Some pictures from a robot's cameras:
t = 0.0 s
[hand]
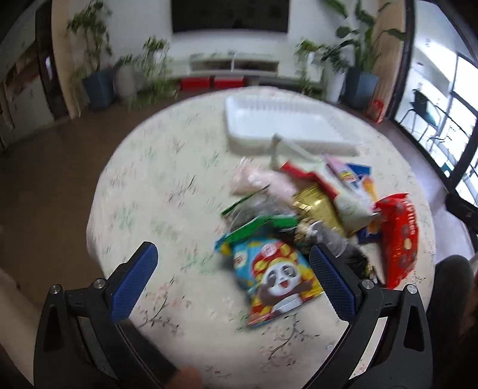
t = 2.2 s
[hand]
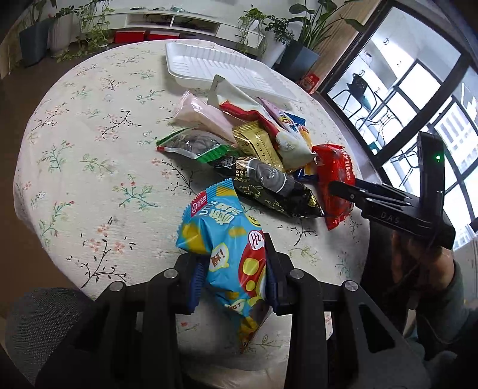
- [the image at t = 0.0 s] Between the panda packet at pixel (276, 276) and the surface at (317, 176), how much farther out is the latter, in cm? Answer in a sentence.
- I'd say 4.9 cm.
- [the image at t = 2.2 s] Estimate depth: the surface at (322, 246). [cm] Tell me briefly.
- Estimated at 19.0 cm.
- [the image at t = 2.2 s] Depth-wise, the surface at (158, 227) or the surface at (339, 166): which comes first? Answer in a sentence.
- The surface at (158, 227) is closest.
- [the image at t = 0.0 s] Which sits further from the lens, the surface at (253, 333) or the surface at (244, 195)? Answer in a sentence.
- The surface at (244, 195) is the more distant one.
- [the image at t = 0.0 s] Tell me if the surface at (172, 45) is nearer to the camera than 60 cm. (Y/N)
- N.
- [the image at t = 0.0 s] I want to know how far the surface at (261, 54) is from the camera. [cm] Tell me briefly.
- 153.3 cm or so.
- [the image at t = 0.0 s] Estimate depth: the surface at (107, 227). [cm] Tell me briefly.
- Roughly 17.4 cm from the viewpoint.
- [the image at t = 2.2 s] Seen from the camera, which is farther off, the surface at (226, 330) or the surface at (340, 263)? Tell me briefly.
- The surface at (340, 263), I'd say.
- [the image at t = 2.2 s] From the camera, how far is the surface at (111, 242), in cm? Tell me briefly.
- 11.7 cm or so.
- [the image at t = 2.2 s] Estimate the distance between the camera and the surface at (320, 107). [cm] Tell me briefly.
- Maybe 47.4 cm.
